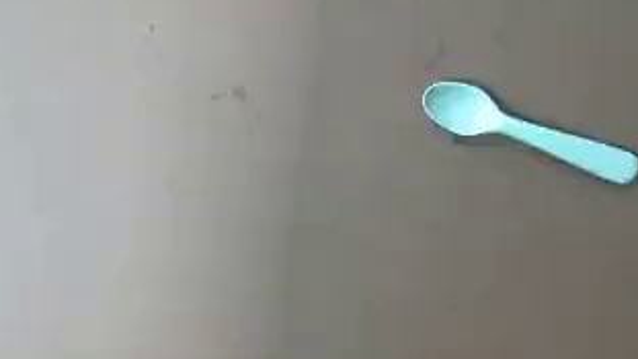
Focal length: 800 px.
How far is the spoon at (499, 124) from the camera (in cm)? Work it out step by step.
Physical size ≈ 15.9 cm
Opposite edges: (423, 92), (635, 182)
Size in pixels = √((635 - 423)² + (182 - 92)²) = 230 px
Depth = focal length × physical size / size in pixels = 800 × 15.9 / 230 = 55.3 cm
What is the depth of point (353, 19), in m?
0.534
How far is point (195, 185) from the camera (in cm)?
56.3
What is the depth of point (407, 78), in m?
0.542
